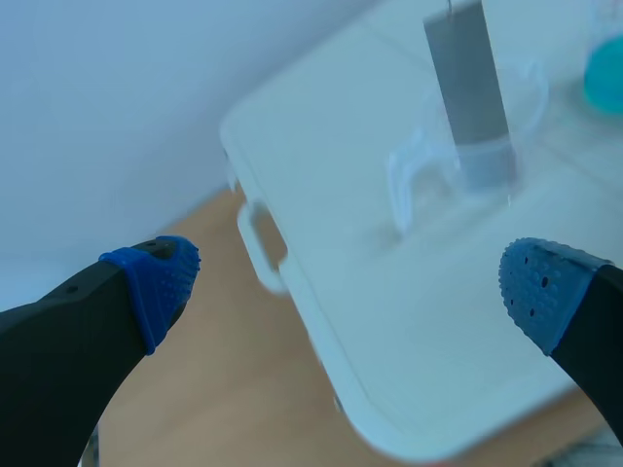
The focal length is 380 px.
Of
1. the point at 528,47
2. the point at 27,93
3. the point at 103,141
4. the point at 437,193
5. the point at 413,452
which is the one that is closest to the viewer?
the point at 413,452

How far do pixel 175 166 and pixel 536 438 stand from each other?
76.1cm

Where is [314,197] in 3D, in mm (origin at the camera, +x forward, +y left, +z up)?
(410, -1, 46)

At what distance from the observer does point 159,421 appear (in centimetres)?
60.6

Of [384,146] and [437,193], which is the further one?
[384,146]

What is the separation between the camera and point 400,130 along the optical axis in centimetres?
41.3

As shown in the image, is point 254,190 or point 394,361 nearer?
point 394,361

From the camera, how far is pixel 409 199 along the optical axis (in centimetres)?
36.2

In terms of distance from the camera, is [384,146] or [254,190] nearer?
[384,146]

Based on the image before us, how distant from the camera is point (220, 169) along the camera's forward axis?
85.4 centimetres

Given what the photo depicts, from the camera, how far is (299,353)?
56.7 cm

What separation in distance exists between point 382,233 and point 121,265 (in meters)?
0.291

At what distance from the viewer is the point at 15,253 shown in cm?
78.6

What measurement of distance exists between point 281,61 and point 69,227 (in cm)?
55.6

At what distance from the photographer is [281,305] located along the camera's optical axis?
0.621 metres

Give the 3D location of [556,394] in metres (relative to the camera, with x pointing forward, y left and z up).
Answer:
(0.243, -0.156, -0.099)

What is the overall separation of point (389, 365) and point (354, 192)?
178 millimetres

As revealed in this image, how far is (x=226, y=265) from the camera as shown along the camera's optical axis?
716 mm

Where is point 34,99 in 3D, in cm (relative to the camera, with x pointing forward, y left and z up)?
(62.1, 45.9, 23.2)

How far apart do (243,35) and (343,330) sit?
0.595 meters

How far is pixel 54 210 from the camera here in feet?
2.488

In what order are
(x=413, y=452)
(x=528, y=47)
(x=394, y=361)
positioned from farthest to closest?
(x=528, y=47) → (x=394, y=361) → (x=413, y=452)

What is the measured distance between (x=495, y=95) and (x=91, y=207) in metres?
0.776
